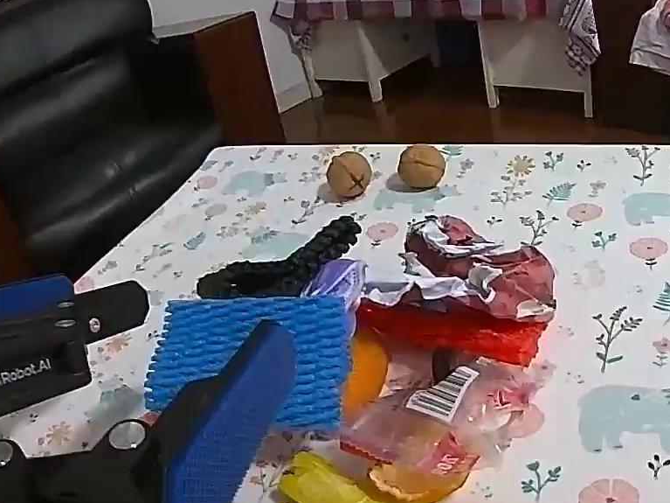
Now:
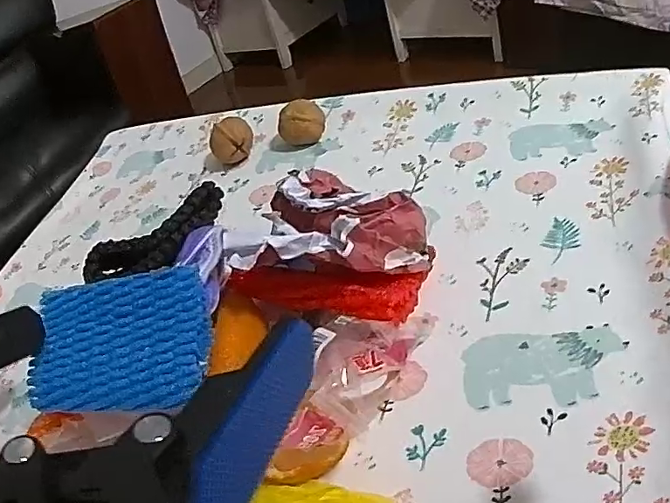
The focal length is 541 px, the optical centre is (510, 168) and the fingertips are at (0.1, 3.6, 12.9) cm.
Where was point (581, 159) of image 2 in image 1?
out of view
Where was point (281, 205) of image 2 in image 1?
[418, 246]
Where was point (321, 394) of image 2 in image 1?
[462, 426]
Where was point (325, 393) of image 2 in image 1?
[466, 426]
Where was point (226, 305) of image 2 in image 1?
[357, 335]
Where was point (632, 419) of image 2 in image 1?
out of view
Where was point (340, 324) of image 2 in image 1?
[481, 365]
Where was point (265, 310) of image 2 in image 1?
[387, 342]
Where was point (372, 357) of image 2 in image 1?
[500, 396]
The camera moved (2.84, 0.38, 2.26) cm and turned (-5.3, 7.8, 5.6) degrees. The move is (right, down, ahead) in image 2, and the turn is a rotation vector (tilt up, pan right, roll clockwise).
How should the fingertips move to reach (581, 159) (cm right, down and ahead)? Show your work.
Match in image 1: out of view, so can't triangulate
Estimated depth ≈ 32.3 cm
Right of the camera = (x - centre x) · depth / focal length = (581 - 510) · 32.3 / 541 = 4.2 cm
Down from the camera = (y - centre y) · depth / focal length = (159 - 168) · 32.3 / 541 = -0.5 cm
Offset = (right, down, depth) - fingertips = (4.2, -0.5, 32.3) - (0.1, 3.6, 12.9) = (4.1, -4.1, 19.4) cm
Between the fingers? no
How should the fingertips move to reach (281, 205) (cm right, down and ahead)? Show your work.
Match in image 1: (418, 246)
Lens distortion: too large to triangulate
Estimated depth ≈ 23.4 cm
Right of the camera ≈ -10.6 cm
Down from the camera ≈ 1.7 cm
Offset = (right, down, depth) - fingertips = (-10.6, 1.7, 23.4) - (0.1, 3.6, 12.9) = (-10.7, -1.9, 10.5) cm
Between the fingers? no
